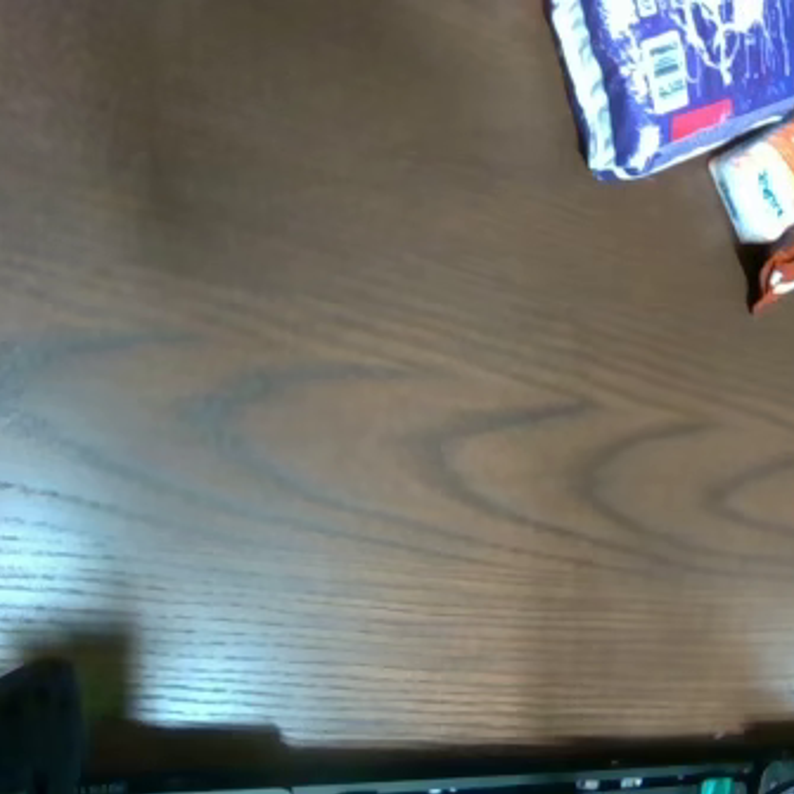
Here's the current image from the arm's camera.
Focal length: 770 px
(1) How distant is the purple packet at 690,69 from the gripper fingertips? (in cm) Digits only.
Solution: 36.5
